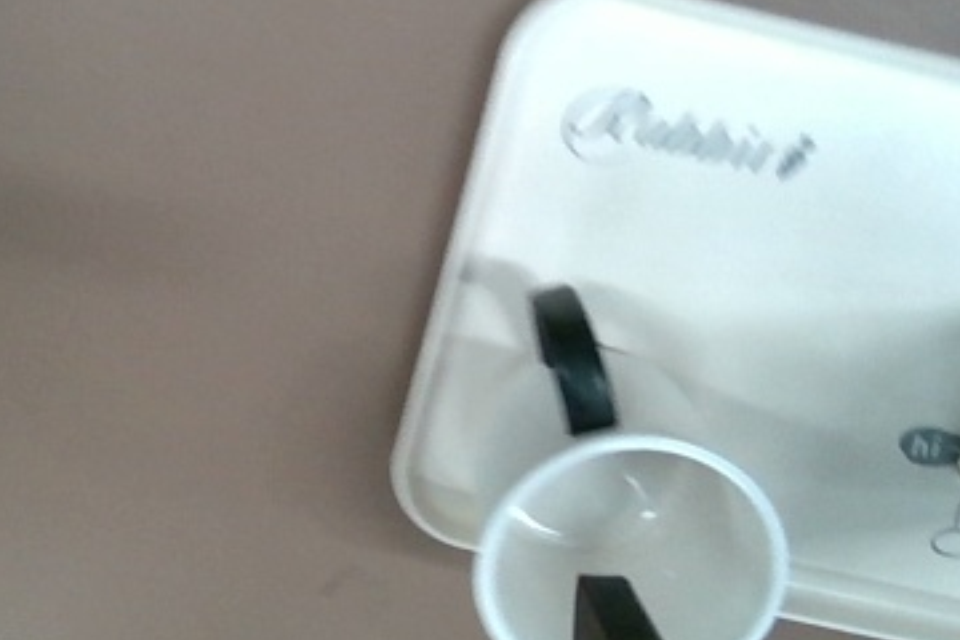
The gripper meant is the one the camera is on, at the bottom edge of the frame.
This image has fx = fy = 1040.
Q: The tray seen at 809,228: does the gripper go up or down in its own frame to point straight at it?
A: The gripper should go up.
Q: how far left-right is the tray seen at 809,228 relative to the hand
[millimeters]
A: About 181mm to the right, I think.
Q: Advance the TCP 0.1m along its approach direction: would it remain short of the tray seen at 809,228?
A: Yes
